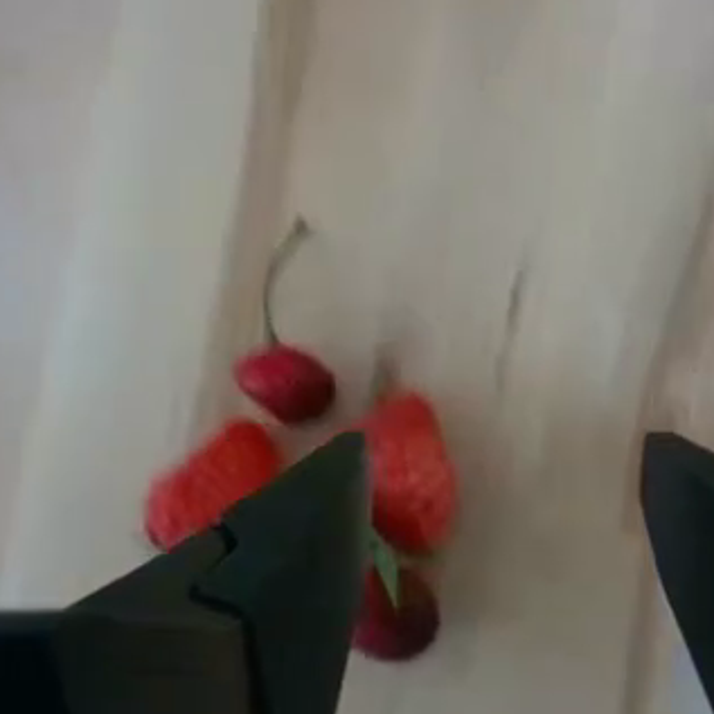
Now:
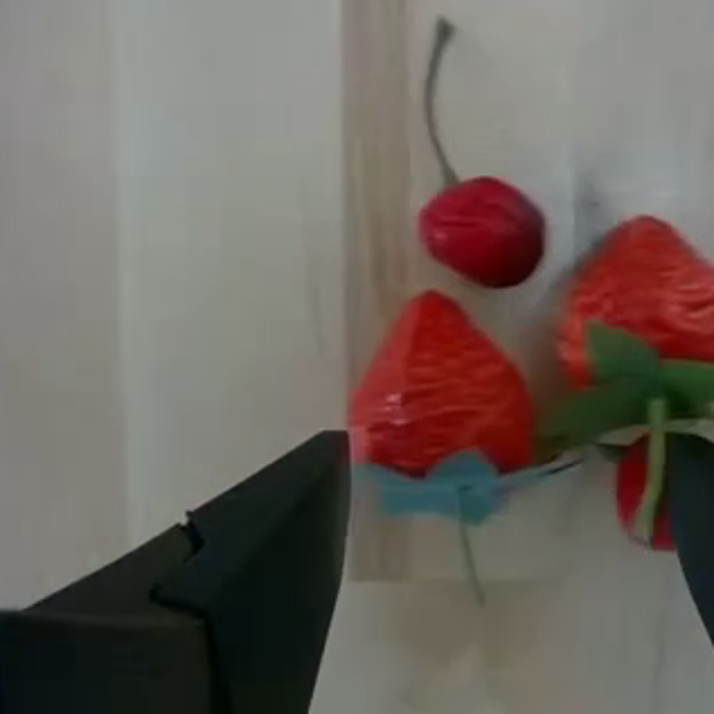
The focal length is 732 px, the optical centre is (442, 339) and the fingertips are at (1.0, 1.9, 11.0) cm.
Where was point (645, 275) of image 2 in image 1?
[388, 440]
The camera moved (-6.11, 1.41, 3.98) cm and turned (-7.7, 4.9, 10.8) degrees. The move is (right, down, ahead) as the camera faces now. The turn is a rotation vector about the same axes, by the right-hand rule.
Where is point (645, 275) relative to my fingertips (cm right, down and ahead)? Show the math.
Same point in image 1: (388, 440)
Lens distortion: small
With the camera's turn undone = (388, 440) rotated by (7.7, -4.9, -10.8) degrees = (336, 356)
Parallax in x = 336 - 645 = -309 px
Pixels from centre = 336 - 442 = -106 px
Depth = (focal length * move right - pixels from centre * move ahead) / parallax = (732 * (-6.11) - (-106) * 3.98) / (-309) = (-4472.52 - (-421.88)) / (-309) = -4050.64 / (-309) = 13.1 cm
Right of the camera = (x - centre x) * depth / focal length = (645 - 442) * 13.1 / 732 = 3.6 cm
Down from the camera = (y - centre y) * depth / focal length = (275 - 339) * 13.1 / 732 = -1.1 cm
Offset = (right, down, depth) - fingertips = (3.6, -1.1, 13.1) - (1.0, 1.9, 11.0) = (2.6, -3.0, 2.1) cm
Between the fingers? no
